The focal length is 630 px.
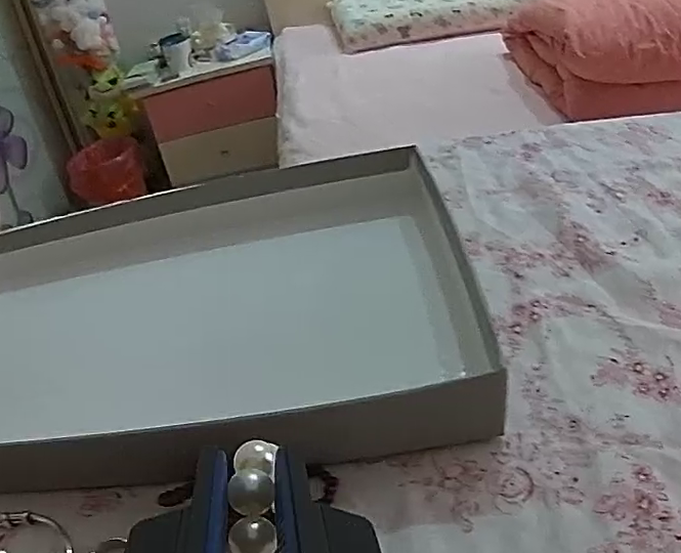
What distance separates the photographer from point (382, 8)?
1.776 metres

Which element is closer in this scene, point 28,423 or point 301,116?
point 28,423

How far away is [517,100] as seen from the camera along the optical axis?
4.253 ft

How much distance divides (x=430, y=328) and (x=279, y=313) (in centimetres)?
7.8

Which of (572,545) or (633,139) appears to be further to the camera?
(633,139)

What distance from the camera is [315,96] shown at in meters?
1.509

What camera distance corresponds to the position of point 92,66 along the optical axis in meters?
2.014

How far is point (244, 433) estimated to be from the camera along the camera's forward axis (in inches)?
8.55

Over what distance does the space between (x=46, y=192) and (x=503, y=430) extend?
2142 millimetres

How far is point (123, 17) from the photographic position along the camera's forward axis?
6.869 feet

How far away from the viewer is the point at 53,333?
339 mm

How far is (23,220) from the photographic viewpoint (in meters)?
1.835

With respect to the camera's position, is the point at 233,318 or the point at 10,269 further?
the point at 10,269

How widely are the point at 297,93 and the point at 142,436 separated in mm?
1441

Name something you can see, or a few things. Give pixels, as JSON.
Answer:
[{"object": "pearl strand", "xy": [253, 522]}]

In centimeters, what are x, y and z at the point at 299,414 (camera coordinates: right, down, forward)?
(-1.4, 4.7, 21.3)

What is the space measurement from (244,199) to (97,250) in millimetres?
103

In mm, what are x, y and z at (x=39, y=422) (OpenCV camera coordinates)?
(-145, 71, 277)
